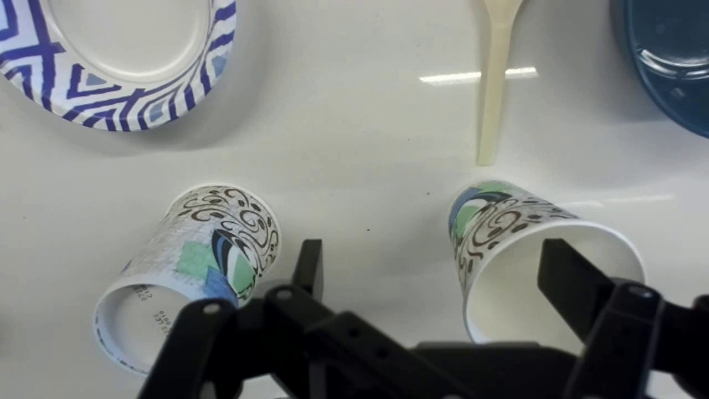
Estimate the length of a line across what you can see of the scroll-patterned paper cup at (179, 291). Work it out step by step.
True size: about 12.9 cm
Endpoints: (122, 366), (254, 195)
Size in pixels = sqrt((254 - 122)^2 + (366 - 195)^2) = 216 px
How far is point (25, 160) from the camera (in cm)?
28.6
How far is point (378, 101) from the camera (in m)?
0.27
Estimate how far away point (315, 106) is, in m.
0.27
